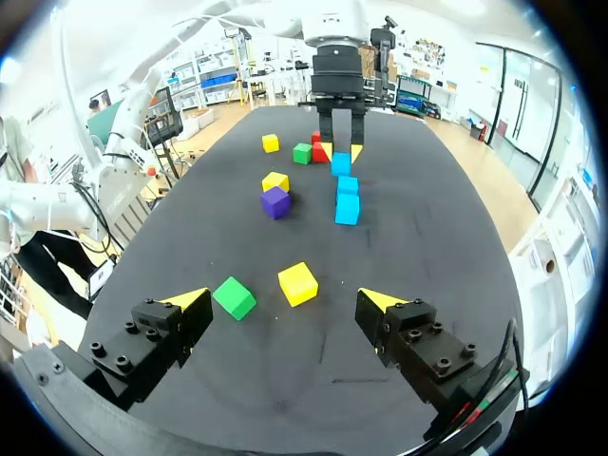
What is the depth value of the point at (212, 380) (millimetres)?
The point at (212, 380) sits about 143 mm away.
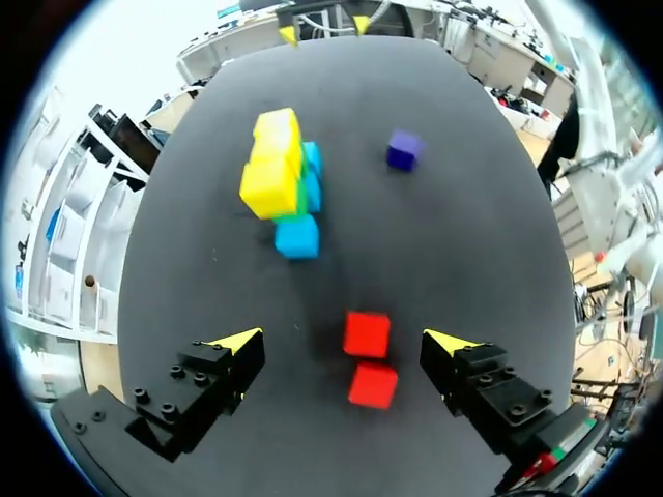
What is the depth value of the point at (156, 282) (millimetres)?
The point at (156, 282) sits about 212 mm away.
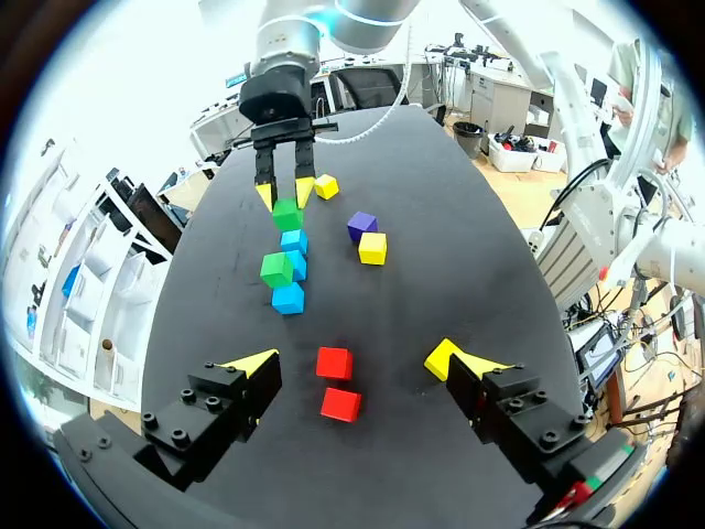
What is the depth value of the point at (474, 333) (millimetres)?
The point at (474, 333) sits about 239 mm away.
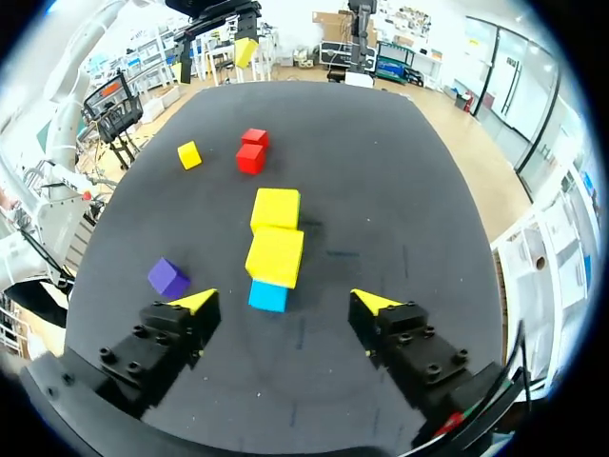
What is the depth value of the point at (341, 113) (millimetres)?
The point at (341, 113) sits about 374 mm away.
